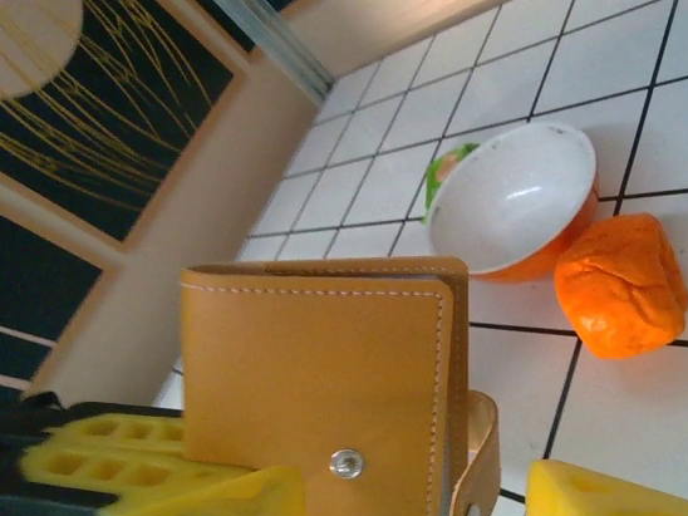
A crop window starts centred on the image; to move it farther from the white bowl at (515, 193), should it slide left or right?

Left

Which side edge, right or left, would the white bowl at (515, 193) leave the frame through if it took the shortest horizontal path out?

Right

